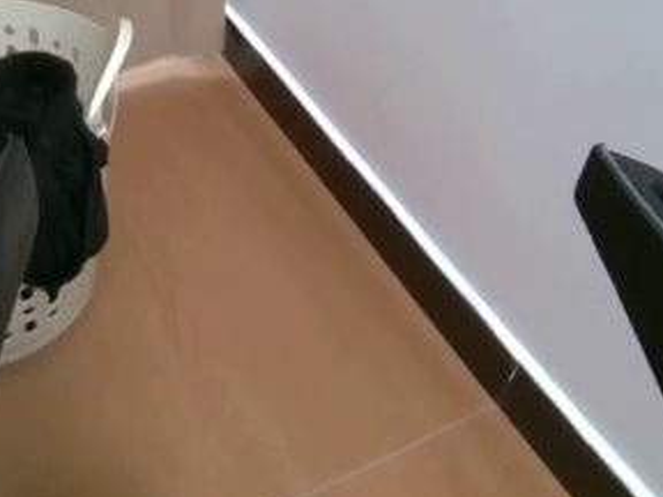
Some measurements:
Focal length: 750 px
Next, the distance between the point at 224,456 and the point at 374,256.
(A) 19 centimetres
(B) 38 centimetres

B

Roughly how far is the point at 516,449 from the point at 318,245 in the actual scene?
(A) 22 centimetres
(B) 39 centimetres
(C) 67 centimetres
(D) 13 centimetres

B

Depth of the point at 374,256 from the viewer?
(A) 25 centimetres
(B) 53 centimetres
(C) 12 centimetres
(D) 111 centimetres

D

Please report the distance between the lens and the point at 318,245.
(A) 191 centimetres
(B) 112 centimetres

B

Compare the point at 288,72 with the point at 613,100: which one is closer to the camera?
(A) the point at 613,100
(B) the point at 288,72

A

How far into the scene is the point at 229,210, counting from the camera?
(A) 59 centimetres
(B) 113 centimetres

B

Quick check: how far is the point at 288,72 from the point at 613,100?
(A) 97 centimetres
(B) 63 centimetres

B

